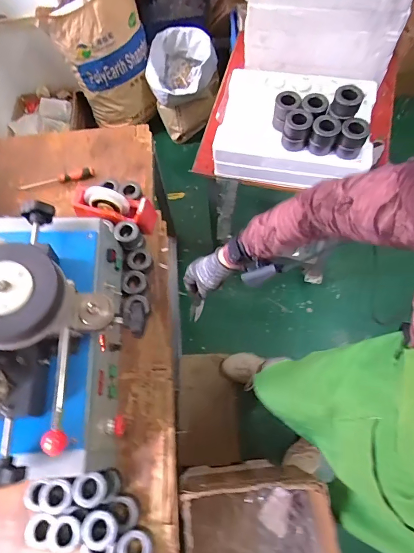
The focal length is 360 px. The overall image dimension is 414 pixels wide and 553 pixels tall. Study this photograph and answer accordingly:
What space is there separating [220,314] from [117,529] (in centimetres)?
91.0

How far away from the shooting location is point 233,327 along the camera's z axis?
149.7 centimetres

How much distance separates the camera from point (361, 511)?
0.662 metres

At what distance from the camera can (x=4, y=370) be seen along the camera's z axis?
57.6cm

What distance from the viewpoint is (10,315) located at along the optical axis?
1.519 feet

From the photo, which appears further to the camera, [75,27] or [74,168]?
[75,27]

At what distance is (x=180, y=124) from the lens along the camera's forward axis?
1725mm

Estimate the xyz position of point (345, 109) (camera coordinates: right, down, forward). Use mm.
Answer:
(306, -367, 792)

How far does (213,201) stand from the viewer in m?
1.128

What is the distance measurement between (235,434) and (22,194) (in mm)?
1065

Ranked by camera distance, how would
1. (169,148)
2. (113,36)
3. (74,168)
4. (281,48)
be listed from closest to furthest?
(281,48)
(74,168)
(113,36)
(169,148)

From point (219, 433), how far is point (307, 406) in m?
0.719

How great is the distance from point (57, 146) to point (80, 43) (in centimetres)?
62.3

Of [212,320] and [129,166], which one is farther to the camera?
[212,320]

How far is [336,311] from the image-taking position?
4.953 feet

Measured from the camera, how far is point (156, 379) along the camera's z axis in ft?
2.687

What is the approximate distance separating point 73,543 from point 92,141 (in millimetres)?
984

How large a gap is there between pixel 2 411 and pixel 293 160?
0.787 meters

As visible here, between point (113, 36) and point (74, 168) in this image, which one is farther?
point (113, 36)

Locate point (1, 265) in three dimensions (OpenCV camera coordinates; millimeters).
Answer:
(-275, -15, 479)

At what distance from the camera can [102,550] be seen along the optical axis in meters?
0.660

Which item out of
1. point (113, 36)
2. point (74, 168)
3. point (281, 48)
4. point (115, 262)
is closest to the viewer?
point (115, 262)

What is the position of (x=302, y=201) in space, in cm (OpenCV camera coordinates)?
(12.5, -9.9, 47.2)
